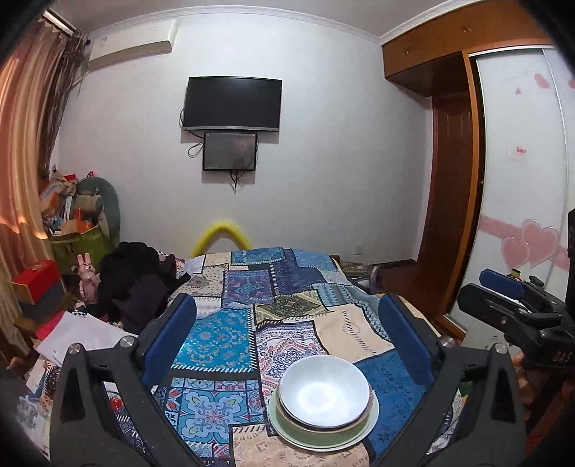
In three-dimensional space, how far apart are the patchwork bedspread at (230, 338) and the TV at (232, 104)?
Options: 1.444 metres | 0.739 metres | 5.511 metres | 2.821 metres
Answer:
1.444 metres
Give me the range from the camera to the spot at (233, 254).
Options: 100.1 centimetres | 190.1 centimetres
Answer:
100.1 centimetres
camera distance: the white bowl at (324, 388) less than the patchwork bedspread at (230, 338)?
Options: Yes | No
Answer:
Yes
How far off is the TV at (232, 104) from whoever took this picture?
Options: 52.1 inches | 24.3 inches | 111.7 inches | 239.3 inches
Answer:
52.1 inches
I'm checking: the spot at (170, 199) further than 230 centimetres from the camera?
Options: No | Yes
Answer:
No
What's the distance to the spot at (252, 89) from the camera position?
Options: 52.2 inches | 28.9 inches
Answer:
52.2 inches
